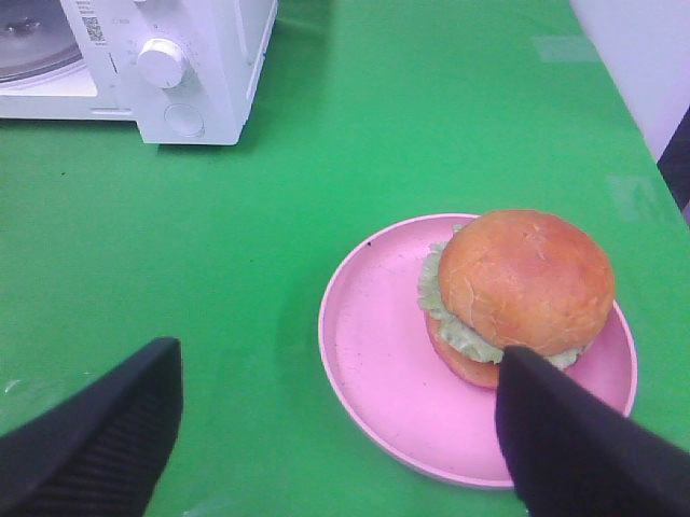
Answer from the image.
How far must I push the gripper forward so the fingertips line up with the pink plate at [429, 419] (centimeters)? Roughly 18.3 centimeters.
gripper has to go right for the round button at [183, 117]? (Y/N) N.
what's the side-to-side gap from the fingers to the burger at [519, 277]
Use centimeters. Right by 9.6 centimeters.
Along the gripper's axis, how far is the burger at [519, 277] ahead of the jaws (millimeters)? Roughly 179 millimeters.
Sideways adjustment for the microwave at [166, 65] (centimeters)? Left by 14.0 centimeters.
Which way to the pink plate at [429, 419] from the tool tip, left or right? Right.
